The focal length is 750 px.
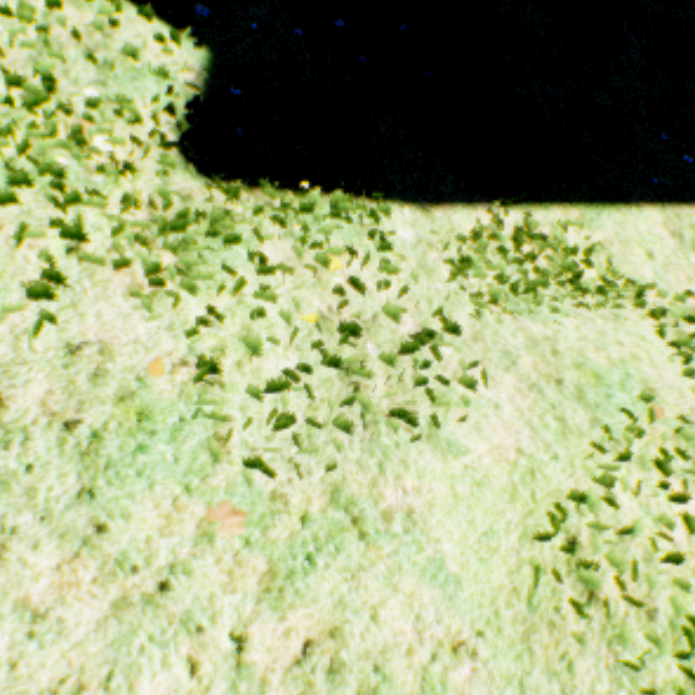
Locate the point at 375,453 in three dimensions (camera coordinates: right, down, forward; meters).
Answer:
(0.13, 0.48, 3.32)

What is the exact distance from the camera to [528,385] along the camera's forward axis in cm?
402

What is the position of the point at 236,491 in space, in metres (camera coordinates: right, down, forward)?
(-0.44, 0.58, 3.00)

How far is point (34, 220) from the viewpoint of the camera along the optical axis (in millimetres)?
3596

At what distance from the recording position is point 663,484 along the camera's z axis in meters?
3.64

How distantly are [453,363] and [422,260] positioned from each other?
836mm

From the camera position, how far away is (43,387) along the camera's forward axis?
3.05 m

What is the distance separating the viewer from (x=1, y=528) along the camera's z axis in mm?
2643

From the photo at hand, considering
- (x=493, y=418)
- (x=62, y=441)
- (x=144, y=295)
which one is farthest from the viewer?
(x=493, y=418)

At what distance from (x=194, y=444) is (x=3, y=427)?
0.71m

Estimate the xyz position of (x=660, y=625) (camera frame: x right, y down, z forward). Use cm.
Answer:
(136, 121, 316)

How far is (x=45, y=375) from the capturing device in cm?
309

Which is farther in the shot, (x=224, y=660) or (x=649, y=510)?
(x=649, y=510)

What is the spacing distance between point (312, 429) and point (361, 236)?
1.56 metres

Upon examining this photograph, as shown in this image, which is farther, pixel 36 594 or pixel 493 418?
pixel 493 418

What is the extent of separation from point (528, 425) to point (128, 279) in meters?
2.06

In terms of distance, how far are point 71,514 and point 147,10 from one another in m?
3.71

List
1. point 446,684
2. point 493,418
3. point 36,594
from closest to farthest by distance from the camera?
1. point 36,594
2. point 446,684
3. point 493,418

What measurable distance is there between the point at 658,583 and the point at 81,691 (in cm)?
243

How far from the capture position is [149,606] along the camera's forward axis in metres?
2.61

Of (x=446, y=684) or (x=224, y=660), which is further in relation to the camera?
(x=446, y=684)

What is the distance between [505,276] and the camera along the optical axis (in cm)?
473

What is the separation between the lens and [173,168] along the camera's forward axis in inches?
166
